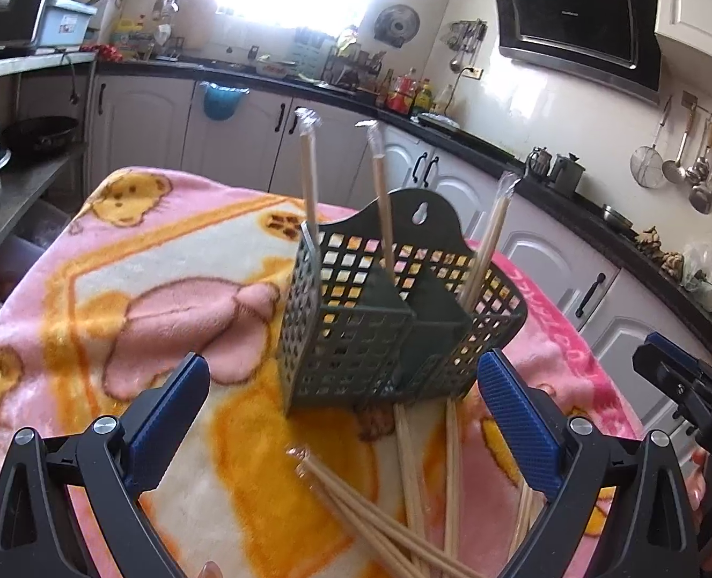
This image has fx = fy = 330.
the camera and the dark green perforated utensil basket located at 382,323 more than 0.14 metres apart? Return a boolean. true
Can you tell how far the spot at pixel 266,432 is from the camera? Approximately 0.212 metres.
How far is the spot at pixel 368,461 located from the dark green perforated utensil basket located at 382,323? ~0.107 metres
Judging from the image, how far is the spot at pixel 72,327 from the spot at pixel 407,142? Close to 1.291 metres.
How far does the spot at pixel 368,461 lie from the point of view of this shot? 0.218 metres.
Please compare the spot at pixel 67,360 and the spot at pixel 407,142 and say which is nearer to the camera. The spot at pixel 67,360 is closest.
